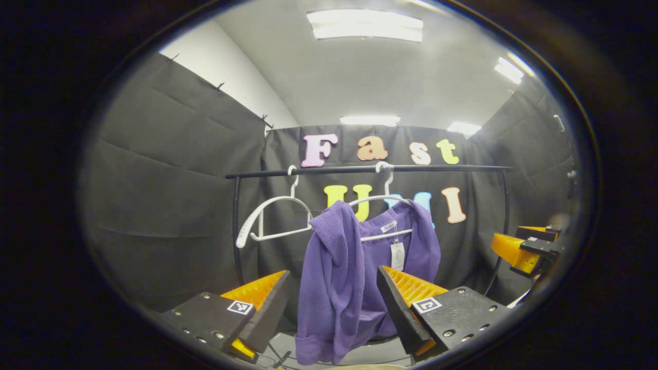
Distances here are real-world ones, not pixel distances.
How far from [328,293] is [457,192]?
3.582 feet

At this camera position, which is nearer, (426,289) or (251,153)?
(426,289)

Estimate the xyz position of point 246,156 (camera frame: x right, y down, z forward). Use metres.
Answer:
(-0.653, -0.271, 1.165)

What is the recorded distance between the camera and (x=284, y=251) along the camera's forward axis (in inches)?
37.51

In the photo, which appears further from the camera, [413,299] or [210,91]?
[210,91]

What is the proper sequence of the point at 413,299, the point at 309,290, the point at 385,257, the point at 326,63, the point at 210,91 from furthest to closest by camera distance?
1. the point at 326,63
2. the point at 210,91
3. the point at 385,257
4. the point at 309,290
5. the point at 413,299

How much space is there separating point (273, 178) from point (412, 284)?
1.19 metres

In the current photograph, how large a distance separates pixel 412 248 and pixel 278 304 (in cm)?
39.8

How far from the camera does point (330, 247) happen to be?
0.795 ft

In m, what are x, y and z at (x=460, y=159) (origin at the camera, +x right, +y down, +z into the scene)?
(0.940, -0.224, 0.877)

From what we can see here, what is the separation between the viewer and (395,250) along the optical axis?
36.8 centimetres

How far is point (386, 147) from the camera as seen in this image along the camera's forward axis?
1205mm

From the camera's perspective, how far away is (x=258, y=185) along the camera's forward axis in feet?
3.85

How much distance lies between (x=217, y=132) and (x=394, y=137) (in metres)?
1.34

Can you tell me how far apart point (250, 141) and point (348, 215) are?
127.7cm

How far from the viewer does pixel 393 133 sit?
1213mm

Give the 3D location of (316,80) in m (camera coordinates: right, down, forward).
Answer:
(-0.179, -1.781, 1.946)

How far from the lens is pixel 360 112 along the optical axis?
8.477ft

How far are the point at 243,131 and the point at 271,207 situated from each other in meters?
0.76

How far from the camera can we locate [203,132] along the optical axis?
30.91 inches

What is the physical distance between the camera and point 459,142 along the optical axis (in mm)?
913

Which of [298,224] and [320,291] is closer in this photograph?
[320,291]

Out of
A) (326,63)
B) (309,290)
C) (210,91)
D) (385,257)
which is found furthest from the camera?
(326,63)
